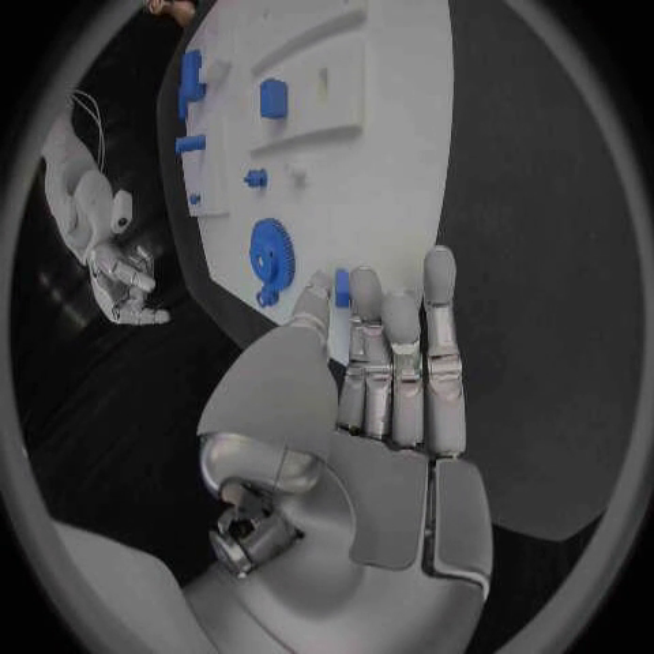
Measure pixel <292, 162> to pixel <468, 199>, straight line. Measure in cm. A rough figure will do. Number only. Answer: 12
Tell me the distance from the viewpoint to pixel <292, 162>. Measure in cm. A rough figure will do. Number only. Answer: 11
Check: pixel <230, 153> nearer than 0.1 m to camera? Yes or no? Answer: No
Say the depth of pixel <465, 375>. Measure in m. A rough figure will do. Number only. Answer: 0.12
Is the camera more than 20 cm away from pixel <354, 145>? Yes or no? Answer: No
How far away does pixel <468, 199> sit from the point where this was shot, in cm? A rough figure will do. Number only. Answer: 7
